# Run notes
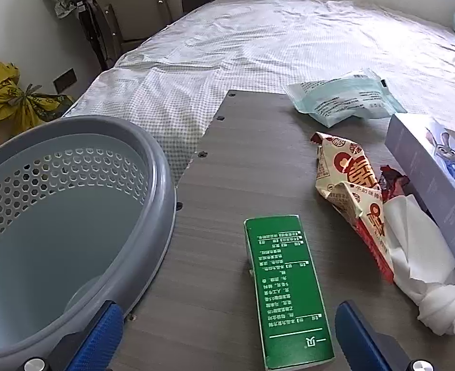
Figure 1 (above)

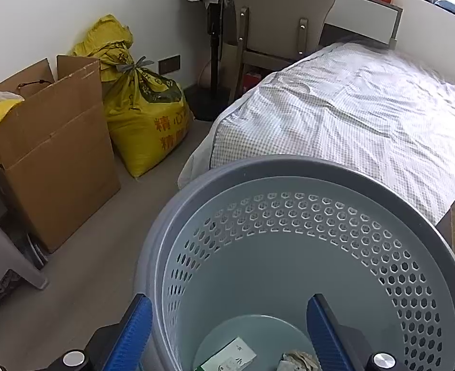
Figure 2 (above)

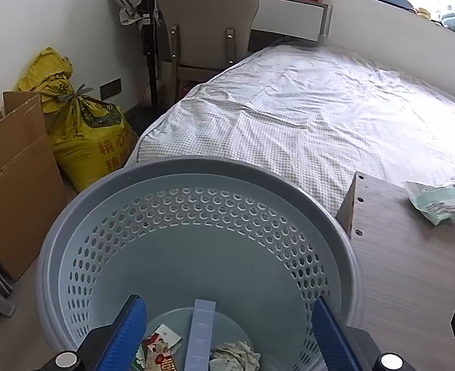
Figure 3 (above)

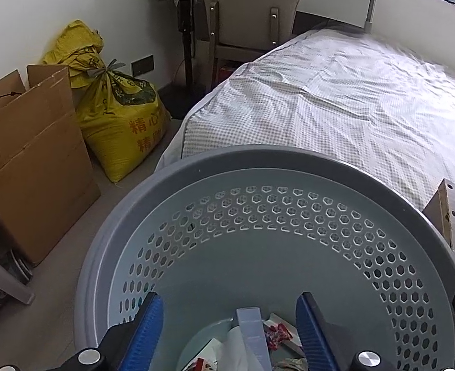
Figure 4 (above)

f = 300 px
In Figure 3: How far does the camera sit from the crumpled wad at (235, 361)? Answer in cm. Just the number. 34.7
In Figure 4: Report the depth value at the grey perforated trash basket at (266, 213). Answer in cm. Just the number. 27.9
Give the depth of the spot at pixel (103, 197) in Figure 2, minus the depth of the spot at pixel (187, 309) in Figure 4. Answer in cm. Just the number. 77.4
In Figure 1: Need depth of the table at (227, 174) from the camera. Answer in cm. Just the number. 23.3
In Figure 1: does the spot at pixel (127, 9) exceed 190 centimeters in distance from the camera No
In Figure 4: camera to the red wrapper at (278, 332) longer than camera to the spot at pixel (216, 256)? Yes
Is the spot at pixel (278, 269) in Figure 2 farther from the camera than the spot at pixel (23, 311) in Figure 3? No
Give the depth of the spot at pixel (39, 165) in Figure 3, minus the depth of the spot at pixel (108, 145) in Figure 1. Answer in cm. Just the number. 58.2
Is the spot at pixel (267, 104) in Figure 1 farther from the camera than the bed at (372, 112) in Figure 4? No
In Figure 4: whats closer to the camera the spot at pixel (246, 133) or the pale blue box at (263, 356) pale blue box at (263, 356)
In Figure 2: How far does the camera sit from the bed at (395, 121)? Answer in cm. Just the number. 62.8
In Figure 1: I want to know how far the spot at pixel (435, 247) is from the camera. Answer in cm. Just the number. 14.6
